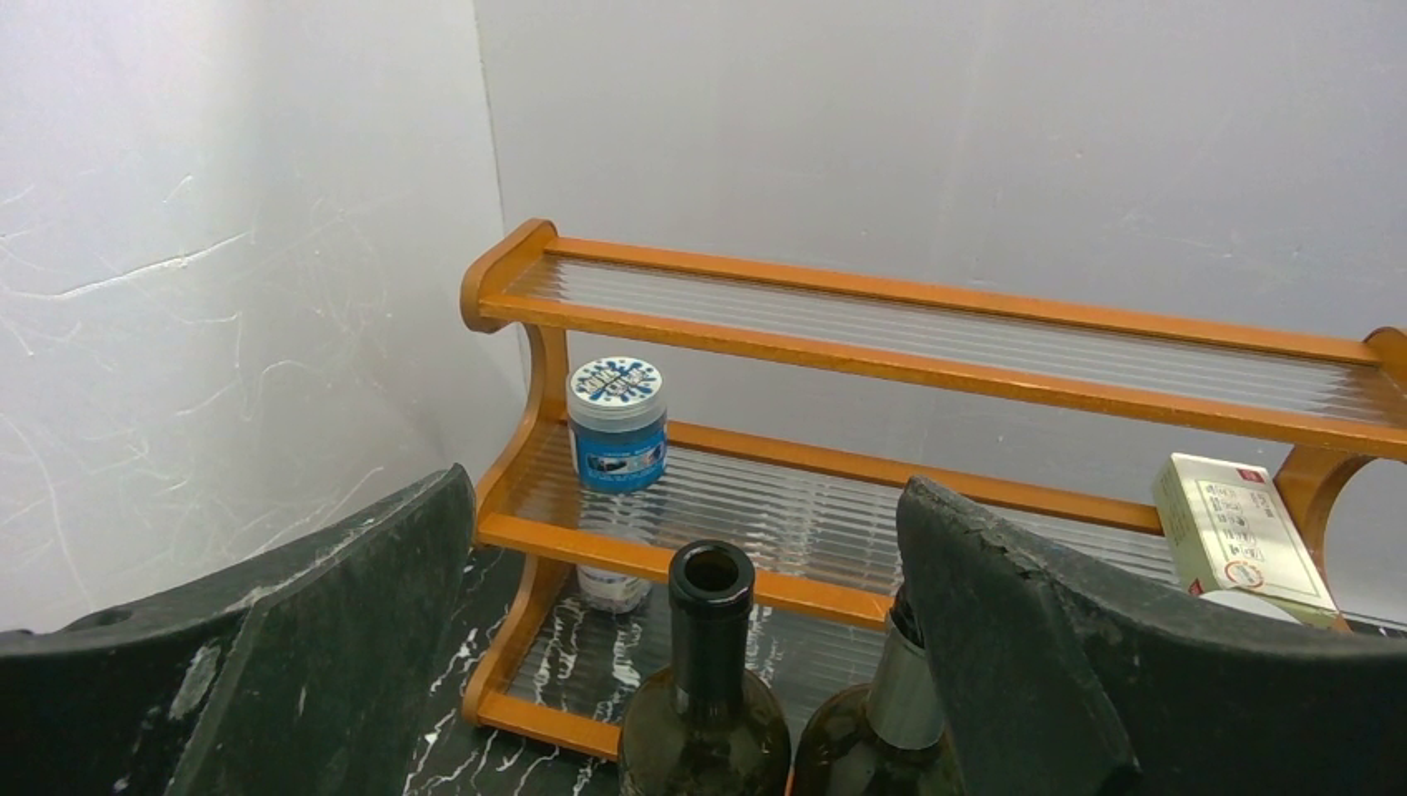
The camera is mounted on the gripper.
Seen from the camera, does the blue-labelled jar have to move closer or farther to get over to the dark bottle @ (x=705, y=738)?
Closer.
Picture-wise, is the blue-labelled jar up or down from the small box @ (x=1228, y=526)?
Up.
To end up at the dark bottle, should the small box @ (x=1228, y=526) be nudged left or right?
Left.
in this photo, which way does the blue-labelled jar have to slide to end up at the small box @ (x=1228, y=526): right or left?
Right.
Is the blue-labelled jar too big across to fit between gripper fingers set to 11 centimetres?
No.
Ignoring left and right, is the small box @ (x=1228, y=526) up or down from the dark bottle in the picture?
Up.
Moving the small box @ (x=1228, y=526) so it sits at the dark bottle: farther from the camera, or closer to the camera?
Closer.
